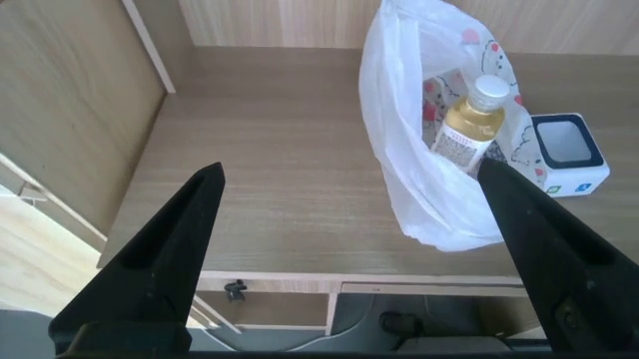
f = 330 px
### Tell me the distance between the camera and the spot at pixel (62, 341).
1) 6.6 centimeters
2) 13.2 centimeters
1)

### What's the straight distance from the spot at pixel (113, 92) over to the spot at pixel (62, 341)?
1) 10.9 centimeters
2) 49.9 centimeters
3) 23.3 centimeters
2)

### The spot at pixel (113, 92) is less than 90 centimeters from camera, true?
1) No
2) Yes
2)

